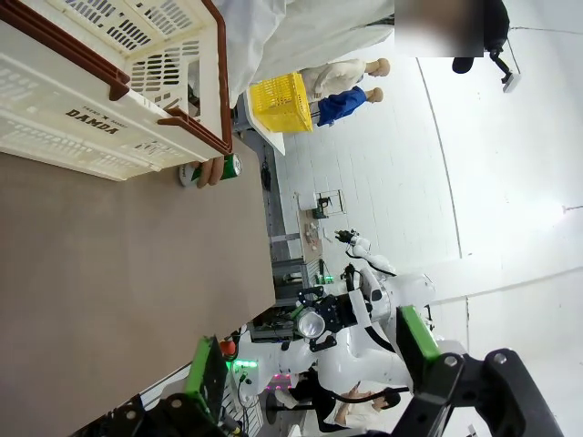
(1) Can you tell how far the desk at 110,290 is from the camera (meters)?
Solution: 0.434 m
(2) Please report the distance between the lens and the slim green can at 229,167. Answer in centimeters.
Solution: 67.2 cm
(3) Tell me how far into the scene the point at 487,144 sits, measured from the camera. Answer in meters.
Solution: 4.160 m
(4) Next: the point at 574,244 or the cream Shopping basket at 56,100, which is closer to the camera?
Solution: The cream Shopping basket at 56,100
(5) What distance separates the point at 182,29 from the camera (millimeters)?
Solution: 467 mm
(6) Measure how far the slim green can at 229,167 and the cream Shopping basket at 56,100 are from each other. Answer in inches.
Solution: 18.3 in
